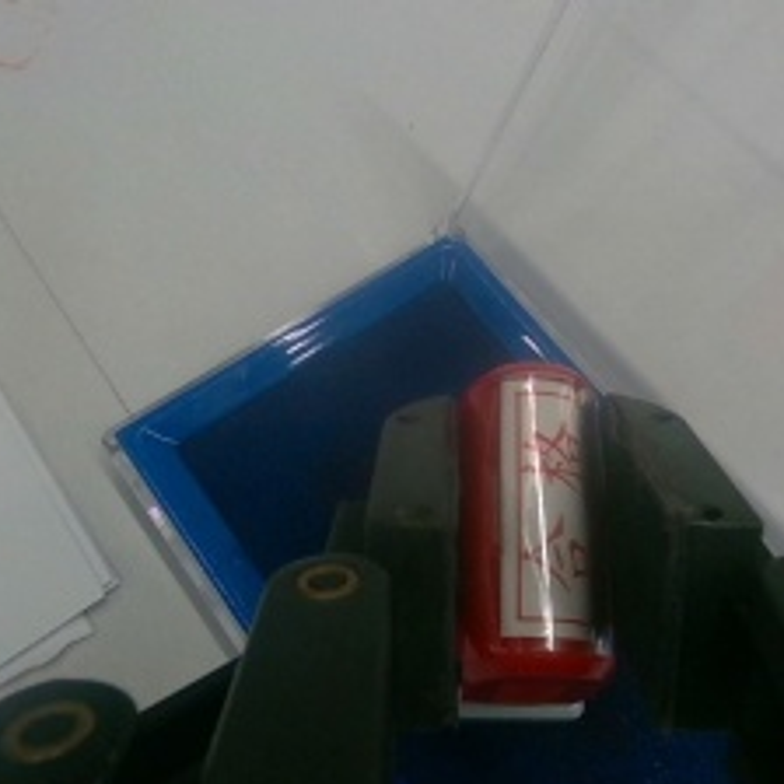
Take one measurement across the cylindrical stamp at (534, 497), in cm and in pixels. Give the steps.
Actual size ≈ 4.2 cm
Endpoints: (533, 365), (537, 701)
Apparent size = sqrt((537 - 533)^2 + (701 - 365)^2) = 336 px
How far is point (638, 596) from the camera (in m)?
0.081
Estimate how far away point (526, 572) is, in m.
0.087
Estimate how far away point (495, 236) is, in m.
0.191
